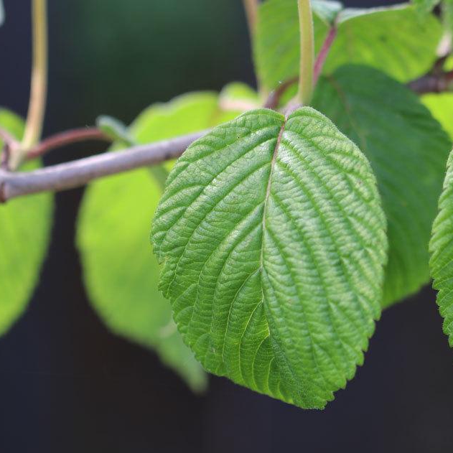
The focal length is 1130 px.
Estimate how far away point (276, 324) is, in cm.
20.6
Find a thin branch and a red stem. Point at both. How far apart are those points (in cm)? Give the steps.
Thin branch: at (67, 140), depth ~ 29.6 cm
Red stem: at (324, 52), depth ~ 26.3 cm
Gap across the image ~ 7.0 cm
Depth gap = 29.6 - 26.3 = 3.3 cm
Total distance = sqrt(gap across the image**2 + depth gap**2) = sqrt(7.0**2 + 3.3**2) = 7.7 cm
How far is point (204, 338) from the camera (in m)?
0.213
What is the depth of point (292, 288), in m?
0.205
